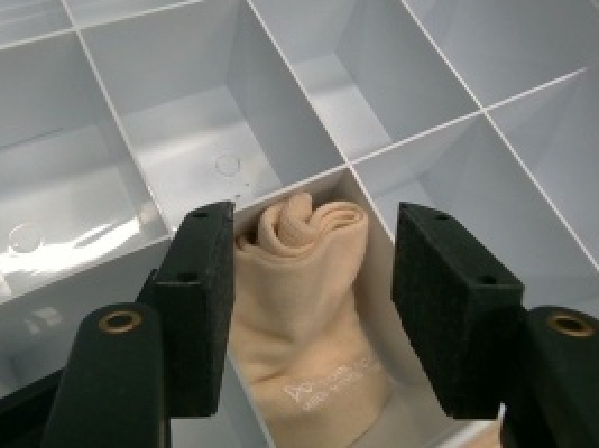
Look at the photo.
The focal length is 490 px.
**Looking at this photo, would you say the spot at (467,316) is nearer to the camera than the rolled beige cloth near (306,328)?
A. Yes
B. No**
A. Yes

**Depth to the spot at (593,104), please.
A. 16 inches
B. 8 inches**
B. 8 inches

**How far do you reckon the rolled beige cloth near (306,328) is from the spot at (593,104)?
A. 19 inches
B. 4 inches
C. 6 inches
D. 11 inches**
C. 6 inches

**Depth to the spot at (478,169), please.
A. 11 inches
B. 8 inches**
B. 8 inches

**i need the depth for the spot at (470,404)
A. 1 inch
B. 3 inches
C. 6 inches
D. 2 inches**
B. 3 inches

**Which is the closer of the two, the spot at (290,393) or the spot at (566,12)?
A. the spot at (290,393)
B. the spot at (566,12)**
A. the spot at (290,393)

